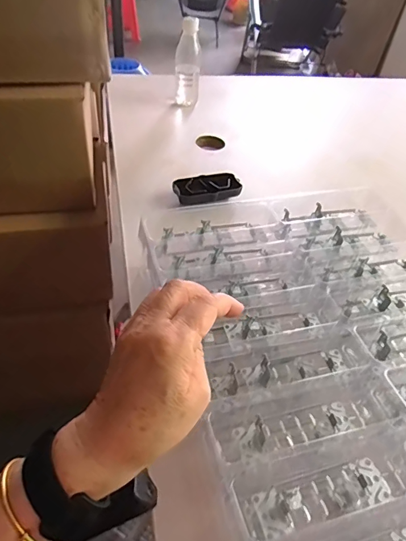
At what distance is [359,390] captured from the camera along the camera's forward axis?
392 mm

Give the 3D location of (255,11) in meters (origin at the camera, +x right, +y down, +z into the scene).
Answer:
(0.298, -1.488, 2.374)

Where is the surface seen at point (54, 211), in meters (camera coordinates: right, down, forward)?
(-0.281, -0.112, 0.782)

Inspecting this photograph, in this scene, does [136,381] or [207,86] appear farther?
[207,86]

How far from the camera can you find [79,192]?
2.511 feet

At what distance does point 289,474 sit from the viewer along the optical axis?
32.7cm

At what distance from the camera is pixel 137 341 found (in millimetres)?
289

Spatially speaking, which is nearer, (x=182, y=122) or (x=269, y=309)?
(x=269, y=309)

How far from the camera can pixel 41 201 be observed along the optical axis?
0.77 m

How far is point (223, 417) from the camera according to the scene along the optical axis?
0.36m

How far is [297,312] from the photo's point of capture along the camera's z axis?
45.3 centimetres

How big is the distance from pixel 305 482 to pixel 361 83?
1062 mm

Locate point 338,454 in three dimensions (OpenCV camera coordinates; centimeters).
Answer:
(11.1, 15.2, 34.0)

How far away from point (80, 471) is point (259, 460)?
5.73 inches

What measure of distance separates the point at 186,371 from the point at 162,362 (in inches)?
0.69

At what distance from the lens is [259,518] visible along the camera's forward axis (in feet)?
1.00

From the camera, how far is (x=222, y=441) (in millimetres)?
343

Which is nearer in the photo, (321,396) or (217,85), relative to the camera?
(321,396)

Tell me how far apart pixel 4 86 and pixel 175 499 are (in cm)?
63.6

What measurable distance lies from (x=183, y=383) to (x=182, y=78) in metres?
0.78

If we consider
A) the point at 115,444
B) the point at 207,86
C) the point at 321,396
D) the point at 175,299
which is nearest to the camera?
the point at 115,444

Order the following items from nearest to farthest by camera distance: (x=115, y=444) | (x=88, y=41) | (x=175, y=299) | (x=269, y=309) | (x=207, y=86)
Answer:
1. (x=115, y=444)
2. (x=175, y=299)
3. (x=269, y=309)
4. (x=88, y=41)
5. (x=207, y=86)

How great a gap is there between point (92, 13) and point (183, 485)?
24.10 inches
